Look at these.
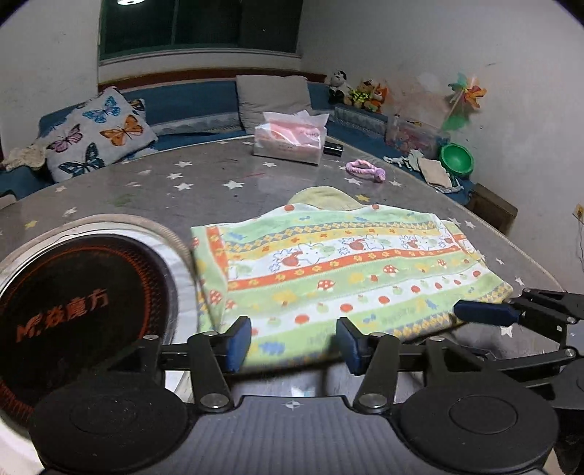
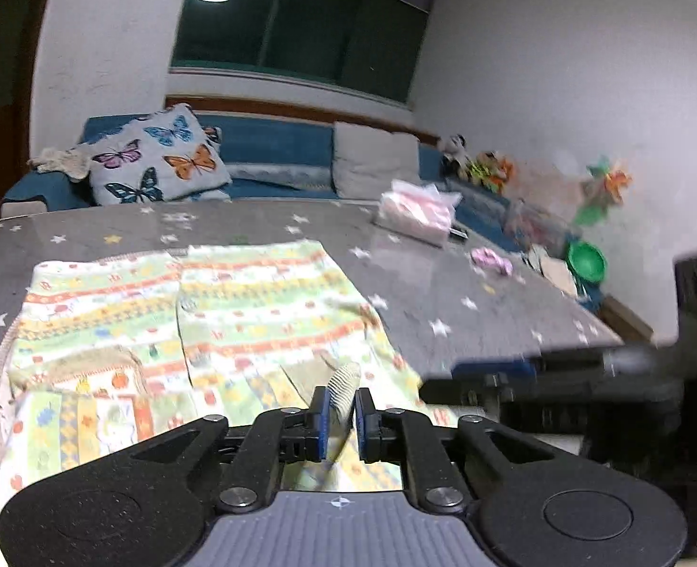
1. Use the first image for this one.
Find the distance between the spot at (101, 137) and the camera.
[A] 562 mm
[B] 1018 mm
B
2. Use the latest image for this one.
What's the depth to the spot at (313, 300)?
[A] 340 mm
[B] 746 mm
A
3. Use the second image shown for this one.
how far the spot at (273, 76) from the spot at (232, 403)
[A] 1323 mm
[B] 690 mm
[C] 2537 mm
C
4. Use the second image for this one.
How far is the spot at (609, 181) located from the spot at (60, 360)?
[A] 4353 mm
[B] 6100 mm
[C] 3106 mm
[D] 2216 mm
D
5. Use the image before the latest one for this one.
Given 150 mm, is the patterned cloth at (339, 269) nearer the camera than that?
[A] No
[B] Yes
A
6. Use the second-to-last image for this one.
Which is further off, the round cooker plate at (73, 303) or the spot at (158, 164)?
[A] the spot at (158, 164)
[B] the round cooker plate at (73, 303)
A
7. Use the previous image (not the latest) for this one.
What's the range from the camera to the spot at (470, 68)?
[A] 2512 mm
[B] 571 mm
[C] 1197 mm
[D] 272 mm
C
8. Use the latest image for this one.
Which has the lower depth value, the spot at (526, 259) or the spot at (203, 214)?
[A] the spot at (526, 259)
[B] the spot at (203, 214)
B
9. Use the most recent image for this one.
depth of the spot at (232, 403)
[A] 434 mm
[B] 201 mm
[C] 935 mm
B
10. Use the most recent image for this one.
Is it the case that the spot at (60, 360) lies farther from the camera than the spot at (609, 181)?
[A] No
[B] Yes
A
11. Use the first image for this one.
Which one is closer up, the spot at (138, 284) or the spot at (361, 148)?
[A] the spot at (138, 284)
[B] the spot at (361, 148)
A
